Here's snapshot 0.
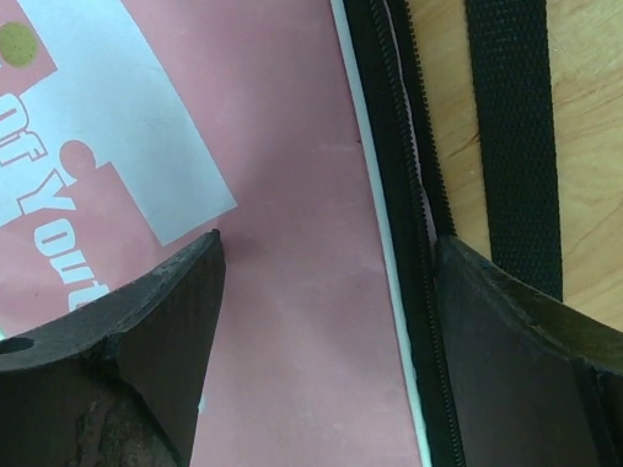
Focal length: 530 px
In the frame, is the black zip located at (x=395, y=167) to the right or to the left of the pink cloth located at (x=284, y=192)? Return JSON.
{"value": "right"}
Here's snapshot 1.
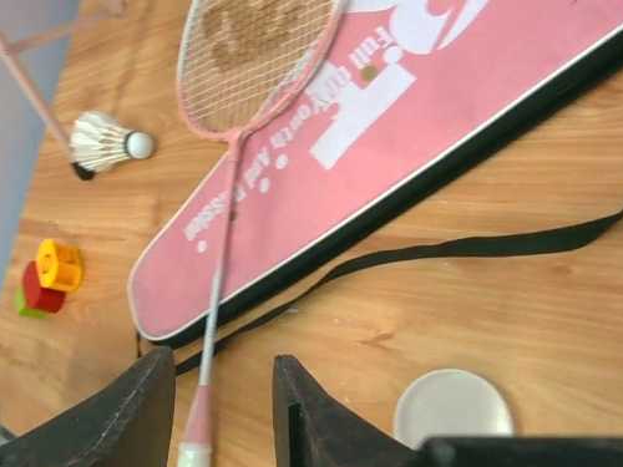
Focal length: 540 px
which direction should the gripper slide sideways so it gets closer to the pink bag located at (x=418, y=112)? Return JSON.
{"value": "right"}
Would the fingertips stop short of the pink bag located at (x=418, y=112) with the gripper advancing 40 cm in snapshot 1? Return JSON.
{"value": false}
